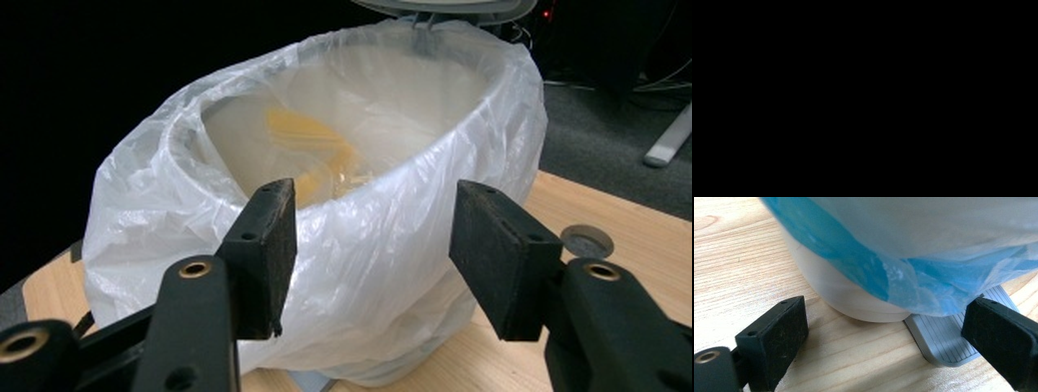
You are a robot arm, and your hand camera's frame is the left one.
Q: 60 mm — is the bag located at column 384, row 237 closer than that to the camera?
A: no
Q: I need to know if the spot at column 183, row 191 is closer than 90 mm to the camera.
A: no
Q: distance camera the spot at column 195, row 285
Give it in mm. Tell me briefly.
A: Looks like 65 mm.
